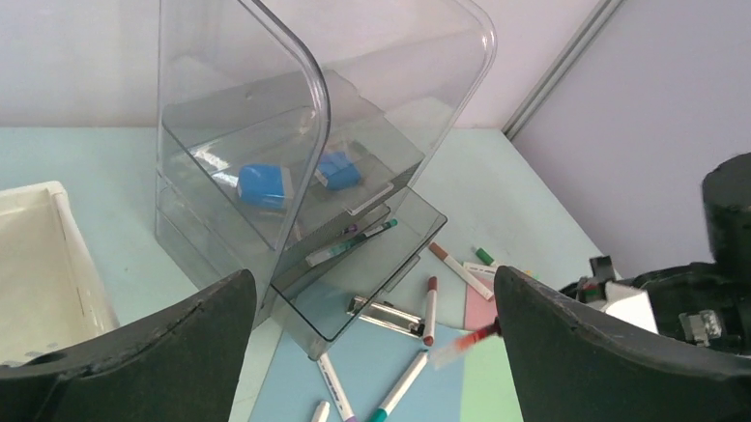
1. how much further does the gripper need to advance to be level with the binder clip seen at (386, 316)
0.156 m.
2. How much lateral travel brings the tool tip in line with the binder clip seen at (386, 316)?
Right: 0.013 m.
